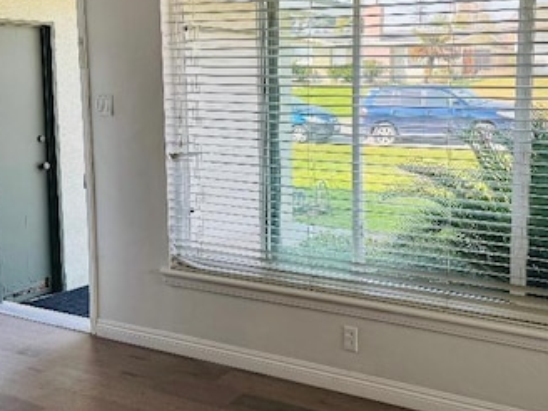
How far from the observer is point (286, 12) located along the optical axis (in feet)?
10.6

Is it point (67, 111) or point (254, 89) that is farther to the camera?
point (67, 111)

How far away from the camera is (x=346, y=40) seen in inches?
121

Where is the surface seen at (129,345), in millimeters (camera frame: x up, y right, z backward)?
(-761, -788, -3970)

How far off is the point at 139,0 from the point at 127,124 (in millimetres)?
646

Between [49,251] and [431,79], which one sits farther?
[49,251]

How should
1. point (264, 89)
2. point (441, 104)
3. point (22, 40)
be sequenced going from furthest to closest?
point (22, 40)
point (264, 89)
point (441, 104)

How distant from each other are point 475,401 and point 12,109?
11.9ft

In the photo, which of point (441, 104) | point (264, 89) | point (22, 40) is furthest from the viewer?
point (22, 40)

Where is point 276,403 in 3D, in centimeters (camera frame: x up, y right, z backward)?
(-89, 2, -323)

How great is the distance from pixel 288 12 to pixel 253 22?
202 millimetres

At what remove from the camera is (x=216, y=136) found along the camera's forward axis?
11.7ft

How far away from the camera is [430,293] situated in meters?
3.05

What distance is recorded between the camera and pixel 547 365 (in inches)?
110

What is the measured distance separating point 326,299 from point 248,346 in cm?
55

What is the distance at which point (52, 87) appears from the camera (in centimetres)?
524

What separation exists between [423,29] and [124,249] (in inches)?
80.4

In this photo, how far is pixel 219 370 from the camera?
3.61m

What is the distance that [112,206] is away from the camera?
391cm

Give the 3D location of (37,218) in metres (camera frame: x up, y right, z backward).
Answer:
(-0.08, -1.73, -5.31)

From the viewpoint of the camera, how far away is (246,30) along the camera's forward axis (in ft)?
11.0

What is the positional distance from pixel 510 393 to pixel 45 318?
279 cm

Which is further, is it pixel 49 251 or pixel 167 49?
pixel 49 251
